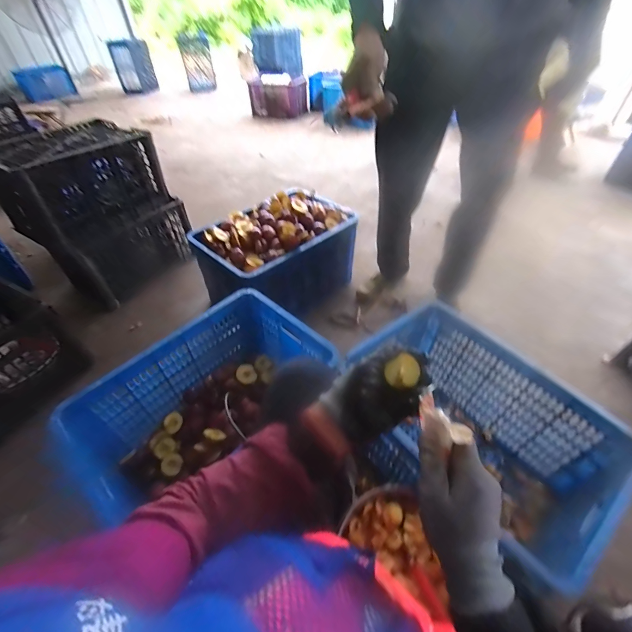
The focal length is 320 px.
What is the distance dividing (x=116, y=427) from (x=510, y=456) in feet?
3.488

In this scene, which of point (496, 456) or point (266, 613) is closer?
point (266, 613)

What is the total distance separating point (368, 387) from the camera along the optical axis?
1.179 ft

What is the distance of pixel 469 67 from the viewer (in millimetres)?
798

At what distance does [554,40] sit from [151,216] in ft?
4.703

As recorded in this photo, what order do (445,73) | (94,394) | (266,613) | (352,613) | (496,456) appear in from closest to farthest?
(266,613)
(352,613)
(94,394)
(445,73)
(496,456)

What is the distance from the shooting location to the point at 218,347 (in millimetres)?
963

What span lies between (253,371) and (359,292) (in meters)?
0.616

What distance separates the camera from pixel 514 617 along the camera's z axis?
256 millimetres

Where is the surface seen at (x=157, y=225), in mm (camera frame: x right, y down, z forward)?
(-705, -404, 1442)

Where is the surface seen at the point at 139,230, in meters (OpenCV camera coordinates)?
(-0.789, -0.382, 1.450)

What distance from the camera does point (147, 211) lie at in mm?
1400

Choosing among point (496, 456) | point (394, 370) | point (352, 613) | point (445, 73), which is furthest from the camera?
point (496, 456)

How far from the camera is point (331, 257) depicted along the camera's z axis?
124.5 centimetres

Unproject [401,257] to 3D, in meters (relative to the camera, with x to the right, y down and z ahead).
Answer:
(0.339, -0.229, 1.279)

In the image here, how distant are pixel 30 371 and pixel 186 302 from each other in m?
0.526

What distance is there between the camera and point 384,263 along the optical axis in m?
1.304

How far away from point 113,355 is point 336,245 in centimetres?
91.8

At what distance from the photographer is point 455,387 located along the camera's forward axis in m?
0.946

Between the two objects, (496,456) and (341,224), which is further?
(341,224)

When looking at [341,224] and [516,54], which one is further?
[341,224]

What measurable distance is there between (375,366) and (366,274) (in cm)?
136.4

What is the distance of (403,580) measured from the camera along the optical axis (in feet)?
1.853
